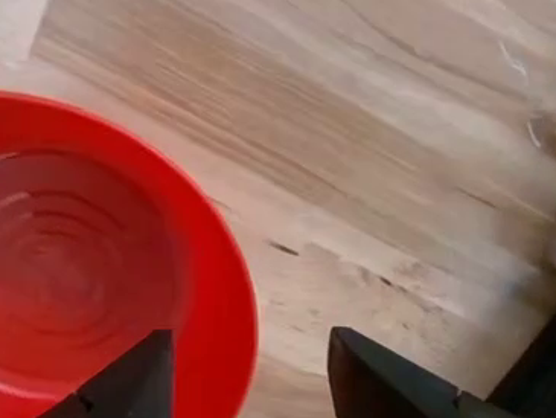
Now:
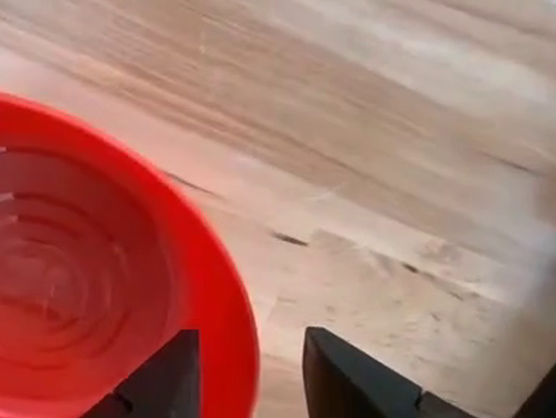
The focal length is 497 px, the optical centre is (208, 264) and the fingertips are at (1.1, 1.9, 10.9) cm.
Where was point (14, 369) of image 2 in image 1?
[28, 350]
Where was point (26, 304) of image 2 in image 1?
[45, 291]
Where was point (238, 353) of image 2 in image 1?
[238, 348]
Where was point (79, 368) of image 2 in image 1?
[87, 352]
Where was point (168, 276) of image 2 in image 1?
[176, 273]
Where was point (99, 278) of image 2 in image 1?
[113, 271]
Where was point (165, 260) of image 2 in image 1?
[175, 258]
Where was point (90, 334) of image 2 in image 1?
[100, 322]
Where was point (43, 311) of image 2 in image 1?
[59, 299]
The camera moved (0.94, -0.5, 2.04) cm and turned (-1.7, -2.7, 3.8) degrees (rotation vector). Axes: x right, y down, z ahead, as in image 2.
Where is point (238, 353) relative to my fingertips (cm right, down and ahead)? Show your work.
Same point in image 1: (238, 348)
Lens distortion: small
Corrected for the turn = (238, 348) rotated by (1.7, 2.7, -3.8) degrees = (266, 330)
Parallax in x = 266 - 238 = 28 px
Pixels from centre = 266 - 208 = 58 px
Depth = (focal length * move right - pixels from centre * move ahead) / parallax = (497 * 0.94 - 58 * 2.04) / 28 = (467.18 - 118.32) / 28 = 348.86 / 28 = 12.5 cm
Right of the camera = (x - centre x) * depth / focal length = (238 - 208) * 12.5 / 497 = 0.8 cm
Down from the camera = (y - centre y) * depth / focal length = (353 - 264) * 12.5 / 497 = 2.2 cm
Offset = (right, down, depth) - fingertips = (0.8, 2.2, 12.5) - (1.1, 1.9, 10.9) = (-0.3, 0.3, 1.6) cm
Between the fingers? maybe
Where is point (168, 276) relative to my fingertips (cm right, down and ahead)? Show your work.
Same point in image 1: (176, 273)
Lens distortion: small
Corrected for the turn = (176, 273) rotated by (1.7, 2.7, -3.8) degrees = (200, 260)
Parallax in x = 200 - 168 = 32 px
Pixels from centre = 200 - 208 = -8 px
Depth = (focal length * move right - pixels from centre * move ahead) / parallax = (497 * 0.94 - (-8) * 2.04) / 32 = (467.18 - (-16.32)) / 32 = 483.5 / 32 = 15.1 cm
Right of the camera = (x - centre x) * depth / focal length = (168 - 208) * 15.1 / 497 = -1.2 cm
Down from the camera = (y - centre y) * depth / focal length = (276 - 264) * 15.1 / 497 = 0.4 cm
Offset = (right, down, depth) - fingertips = (-1.2, 0.4, 15.1) - (1.1, 1.9, 10.9) = (-2.3, -1.5, 4.2) cm
Between the fingers? no
